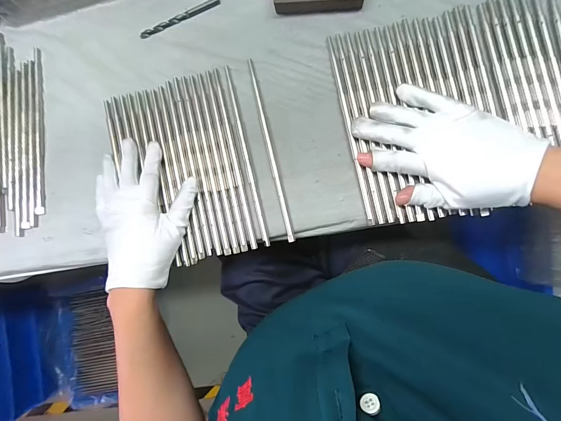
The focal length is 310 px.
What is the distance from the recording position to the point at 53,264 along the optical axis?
14.61 inches

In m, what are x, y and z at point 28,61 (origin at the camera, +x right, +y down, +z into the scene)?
(-0.325, -0.192, 0.393)

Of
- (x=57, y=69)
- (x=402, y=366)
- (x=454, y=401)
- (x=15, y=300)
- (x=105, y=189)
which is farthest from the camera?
(x=15, y=300)

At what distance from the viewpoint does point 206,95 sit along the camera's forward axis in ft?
1.172

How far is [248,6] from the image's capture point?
357 mm

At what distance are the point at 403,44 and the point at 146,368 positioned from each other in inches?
17.11

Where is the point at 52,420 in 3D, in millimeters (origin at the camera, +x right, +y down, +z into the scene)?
(-978, 902, 1311)

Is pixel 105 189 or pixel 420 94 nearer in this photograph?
pixel 420 94

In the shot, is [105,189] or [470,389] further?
[105,189]

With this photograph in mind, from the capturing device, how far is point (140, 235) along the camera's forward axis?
0.320 m

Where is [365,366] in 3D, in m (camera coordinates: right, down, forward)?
(0.053, 0.096, 0.189)

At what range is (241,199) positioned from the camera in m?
0.343

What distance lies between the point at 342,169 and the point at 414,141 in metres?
0.077

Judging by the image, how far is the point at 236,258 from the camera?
1.553 ft

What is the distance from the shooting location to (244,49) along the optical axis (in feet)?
1.169

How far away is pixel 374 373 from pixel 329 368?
0.027 meters

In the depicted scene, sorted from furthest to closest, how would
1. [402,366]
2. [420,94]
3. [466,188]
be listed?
[420,94]
[466,188]
[402,366]

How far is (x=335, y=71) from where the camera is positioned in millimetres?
337

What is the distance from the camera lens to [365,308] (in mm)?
220

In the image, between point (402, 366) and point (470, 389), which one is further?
point (402, 366)

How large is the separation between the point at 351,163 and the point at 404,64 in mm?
119

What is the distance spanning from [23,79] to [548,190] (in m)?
0.589

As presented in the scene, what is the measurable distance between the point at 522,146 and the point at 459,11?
16.3 cm
